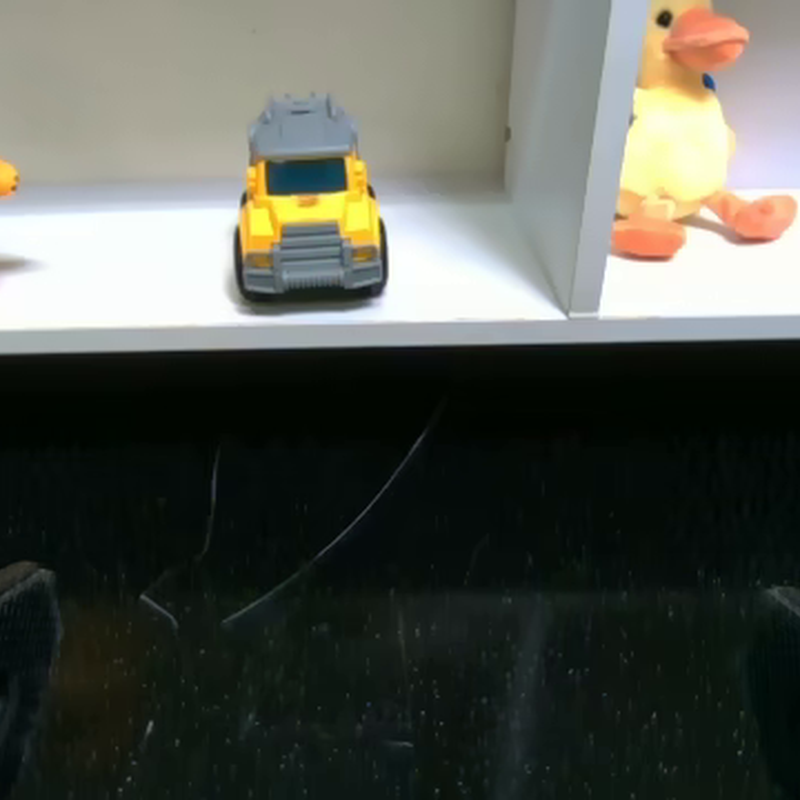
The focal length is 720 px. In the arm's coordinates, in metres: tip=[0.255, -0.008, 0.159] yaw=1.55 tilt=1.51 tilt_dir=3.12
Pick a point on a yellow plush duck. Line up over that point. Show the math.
Yellow plush duck: at (678, 134)
Spot straight below the gripper: below the image
Gap right in the image ≈ 0.129 m
Gap up in the image ≈ 0.296 m
Image right, in the arm's axes = (cos(yaw), sin(yaw)) = (cos(1.55), sin(1.55)) = (0.021, 1.000)
Image up, in the arm's axes = (-sin(yaw), cos(yaw)) = (-1.000, 0.021)
Move = gap right * image right + gap up * image up = 0.129 * (0.021, 1.000) + 0.296 * (-1.000, 0.021) = (-0.293, 0.135) m
Goal = tip + move = (0.255, -0.008) + (-0.293, 0.135) = (-0.038, 0.127) m
Length of the move = sqrt((-0.293)^2 + 0.135^2) = 0.323 m
Lined up already (within 0.02 m)? 0.323 >= 0.02, so no
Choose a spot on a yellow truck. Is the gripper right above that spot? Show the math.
Yellow truck: at (307, 245)
Spot straight below the gripper: below the image
Gap right in the image ≈ -0.035 m
Gap up in the image ≈ 0.206 m
Image right, in the arm's axes = (cos(yaw), sin(yaw)) = (cos(1.55), sin(1.55)) = (0.021, 1.000)
Image up, in the arm's axes = (-sin(yaw), cos(yaw)) = (-1.000, 0.021)
Move = gap right * image right + gap up * image up = -0.035 * (0.021, 1.000) + 0.206 * (-1.000, 0.021) = (-0.207, -0.031) m
Goal = tip + move = (0.255, -0.008) + (-0.207, -0.031) = (0.048, -0.039) m
Length of the move = sqrt((-0.207)^2 + (-0.031)^2) = 0.209 m
Lined up (within 0.02 m)? 0.209 >= 0.02, so no
